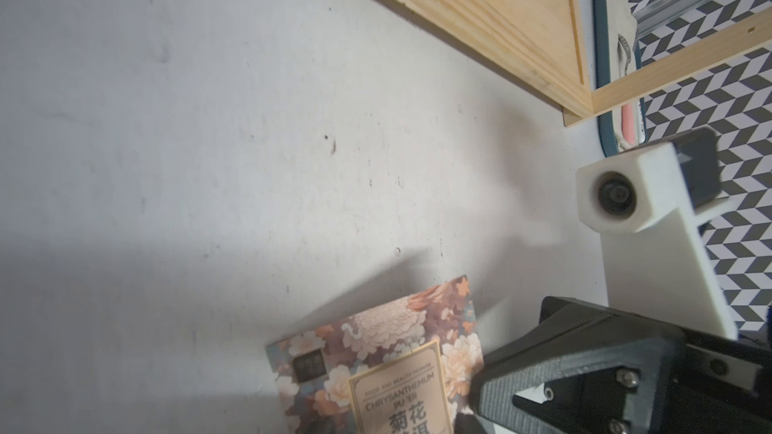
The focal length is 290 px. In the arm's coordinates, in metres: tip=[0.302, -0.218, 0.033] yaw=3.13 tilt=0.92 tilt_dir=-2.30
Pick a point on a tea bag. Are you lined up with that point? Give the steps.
Tea bag: pixel (393, 385)
Spot straight below the gripper: (359, 414)
Offset right in the image ~ 0.014 m
Offset up in the image ~ 0.008 m
Image right, in the arm's axes = (cos(yaw), sin(yaw)) = (cos(3.13), sin(3.13)) = (-1.000, 0.012)
Image up, in the arm's axes = (-sin(yaw), cos(yaw)) = (-0.012, -1.000)
Move = offset right * image right + offset up * image up = 0.014 * (-1.000, 0.012) + 0.008 * (-0.012, -1.000) = (-0.014, -0.008) m
New position = tip + move = (0.302, -0.218) + (-0.014, -0.008) = (0.288, -0.226) m
Distance to move = sqrt((-0.014)**2 + (-0.008)**2) = 0.016 m
Lined up (within 0.02 m)? 0.016 < 0.02, so yes
